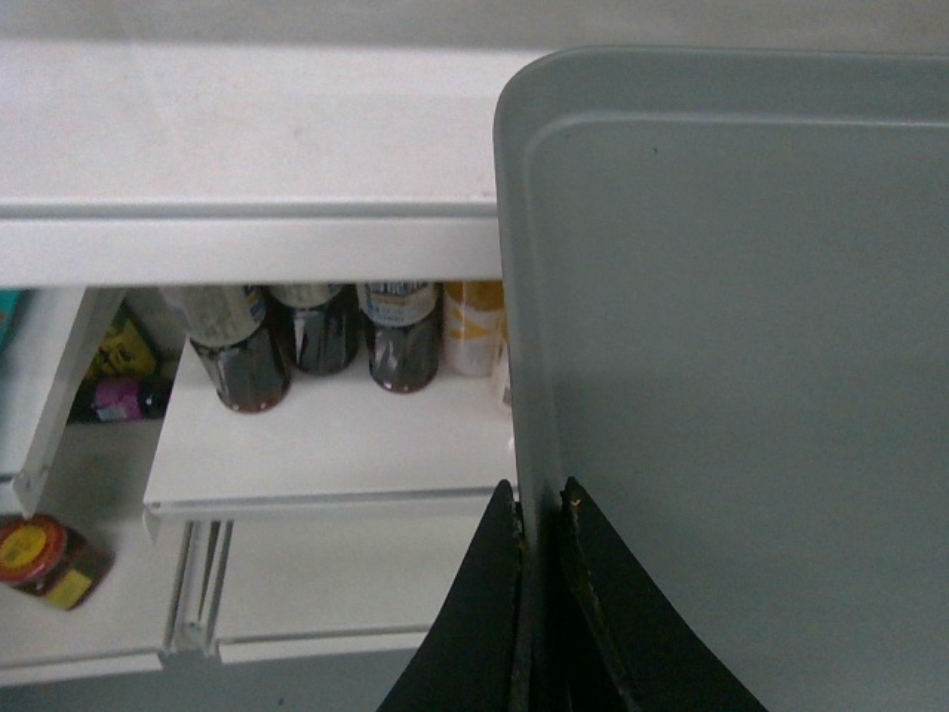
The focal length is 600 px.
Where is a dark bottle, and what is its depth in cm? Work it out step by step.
Position in the image: (404, 334)
Edge pixels: (366, 337), (439, 337)
Apparent size = 439 − 366 = 73 px
Real size ≈ 6.0 cm
Distance = focal length × real size ÷ apparent size = 600 × 6.0 ÷ 73 = 49.3 cm
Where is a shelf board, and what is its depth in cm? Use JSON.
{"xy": [350, 445], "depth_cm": 51.0}
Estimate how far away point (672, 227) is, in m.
0.14
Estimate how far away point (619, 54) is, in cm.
15.0
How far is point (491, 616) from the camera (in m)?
0.07
